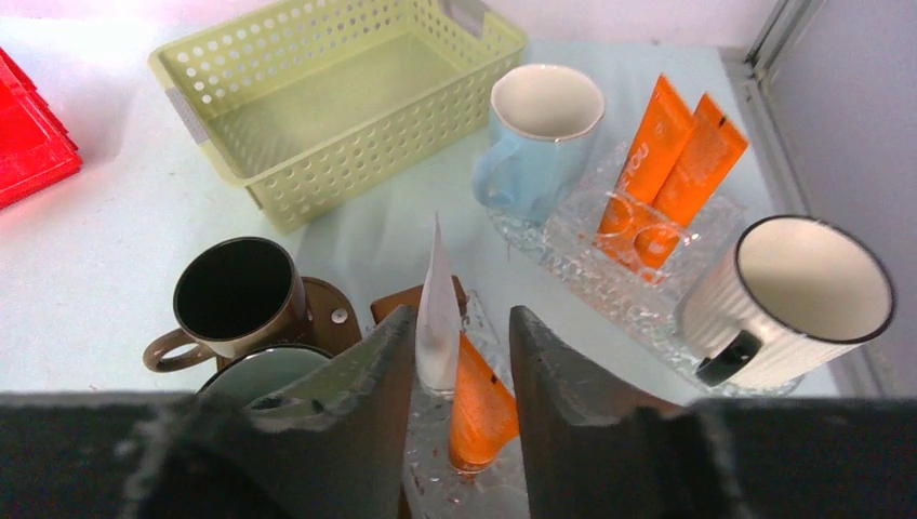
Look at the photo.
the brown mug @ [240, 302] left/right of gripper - left
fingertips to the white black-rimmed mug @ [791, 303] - 27.8 cm
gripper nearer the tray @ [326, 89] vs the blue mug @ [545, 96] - the blue mug
